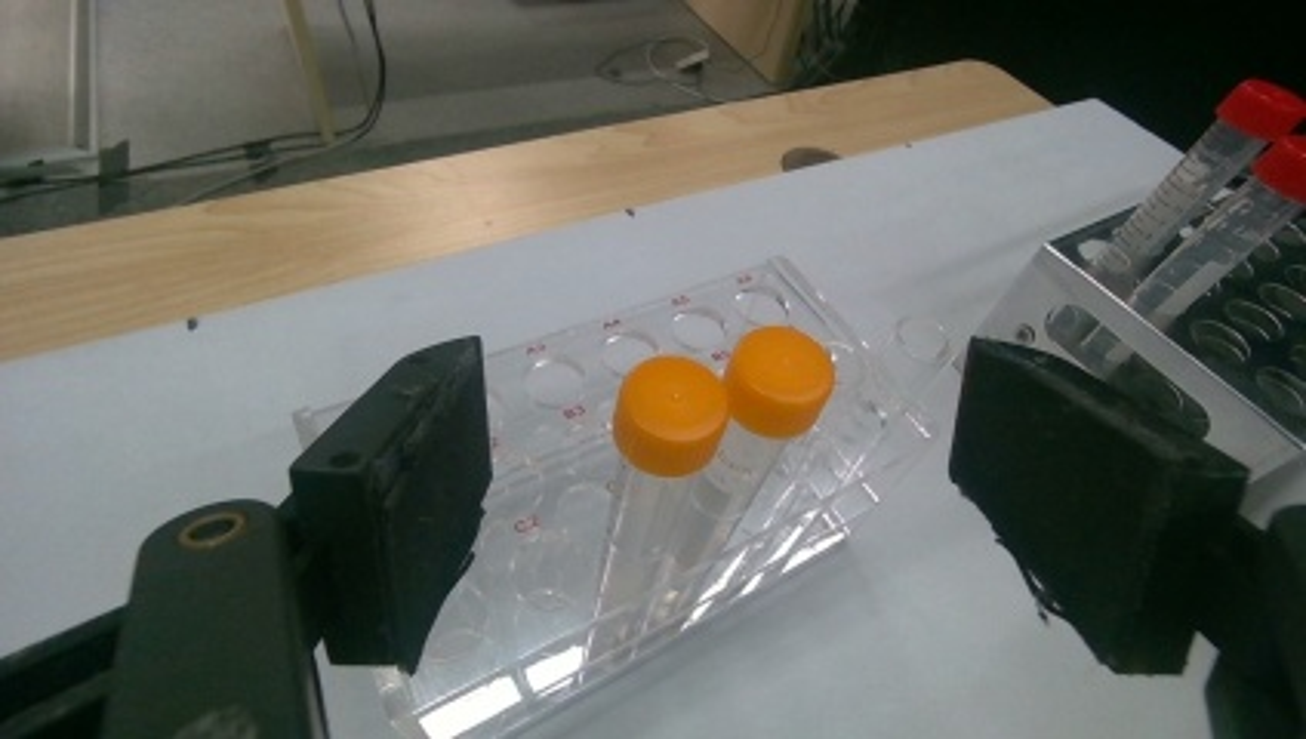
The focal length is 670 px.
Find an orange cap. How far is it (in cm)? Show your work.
Location: (673, 411)
Edges: (651, 473), (688, 362)
Size in the image = √((688 - 651)² + (473 - 362)²) = 117 px
Physical size ≈ 2.2 cm
Distance = focal length · physical size / size in the image = 670 · 2.2 / 117 = 12.6 cm
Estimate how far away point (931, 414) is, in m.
0.288
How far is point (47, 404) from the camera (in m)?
0.235
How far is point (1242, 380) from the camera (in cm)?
21.7
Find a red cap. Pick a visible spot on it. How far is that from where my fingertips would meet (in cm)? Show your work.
Where the fingertips would meet: pixel (709, 414), depth ≈ 11.4 cm
Red cap: pixel (1264, 109), depth ≈ 21.4 cm
Forward = object depth - fingertip depth = 21.4 - 11.4 = 10.0 cm
Right of the fingertips ≈ 18.7 cm
Down from the fingertips ≈ -9.1 cm
Total distance = √(forward² + right² + down²) = √(10.0² + 18.7² + (-9.1)²) = 23.1 cm
